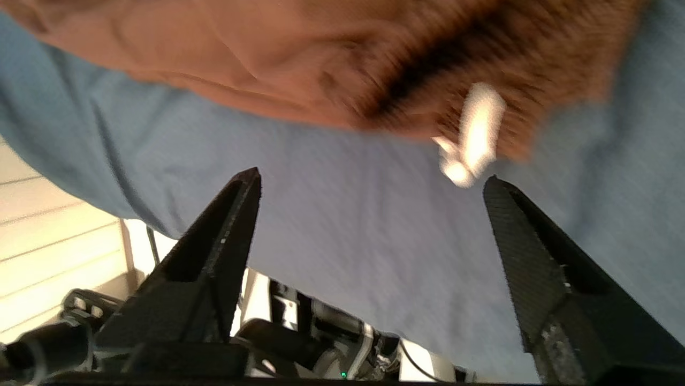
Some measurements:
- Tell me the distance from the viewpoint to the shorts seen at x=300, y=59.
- 19.7 centimetres
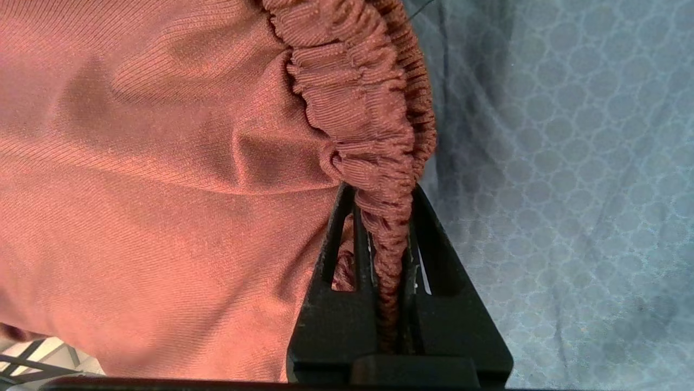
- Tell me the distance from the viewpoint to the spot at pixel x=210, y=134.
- 12.7 centimetres
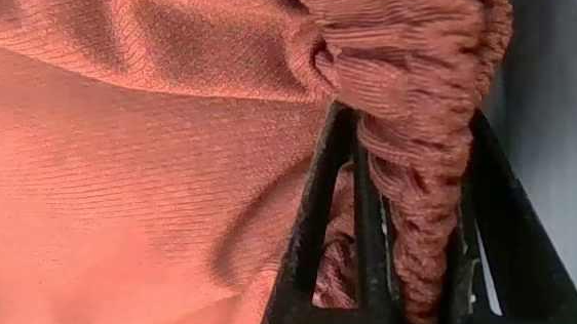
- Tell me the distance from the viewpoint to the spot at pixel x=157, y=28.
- 12.8 centimetres
